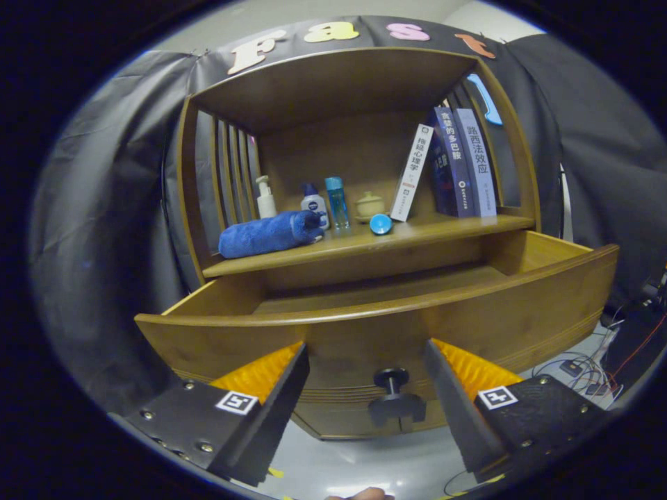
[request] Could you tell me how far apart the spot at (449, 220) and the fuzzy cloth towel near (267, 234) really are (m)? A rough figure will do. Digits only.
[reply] 0.32
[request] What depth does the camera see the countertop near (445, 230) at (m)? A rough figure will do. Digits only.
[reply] 0.29
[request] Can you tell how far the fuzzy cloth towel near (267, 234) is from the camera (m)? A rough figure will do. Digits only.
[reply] 0.36
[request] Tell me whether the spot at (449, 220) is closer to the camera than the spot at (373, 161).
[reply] Yes.
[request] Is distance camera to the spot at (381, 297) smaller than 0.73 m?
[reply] Yes.
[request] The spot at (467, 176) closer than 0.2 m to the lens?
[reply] No.
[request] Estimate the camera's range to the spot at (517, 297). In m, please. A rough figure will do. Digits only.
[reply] 0.12
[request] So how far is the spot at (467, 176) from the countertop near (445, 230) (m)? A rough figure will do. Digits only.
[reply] 0.18
